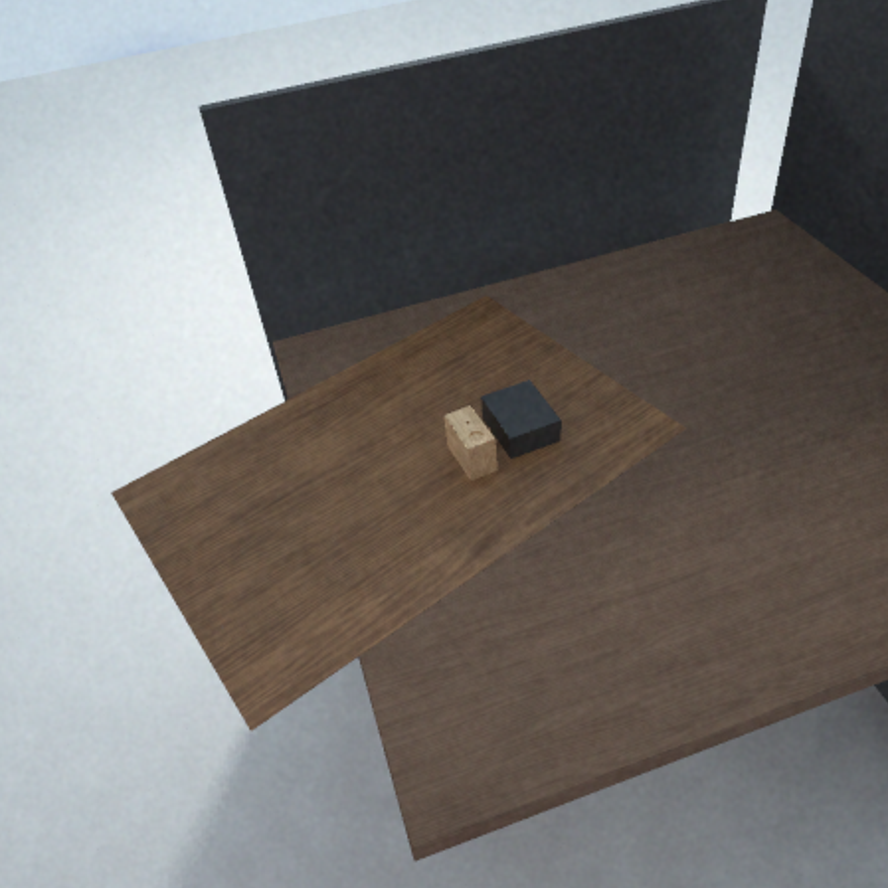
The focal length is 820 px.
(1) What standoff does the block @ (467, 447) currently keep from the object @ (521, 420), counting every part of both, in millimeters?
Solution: 23
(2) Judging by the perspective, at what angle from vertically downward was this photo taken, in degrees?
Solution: 45
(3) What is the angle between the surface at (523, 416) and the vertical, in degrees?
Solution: 90
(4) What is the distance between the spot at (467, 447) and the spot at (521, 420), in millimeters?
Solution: 95
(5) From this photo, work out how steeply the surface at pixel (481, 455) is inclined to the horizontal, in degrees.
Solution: 89
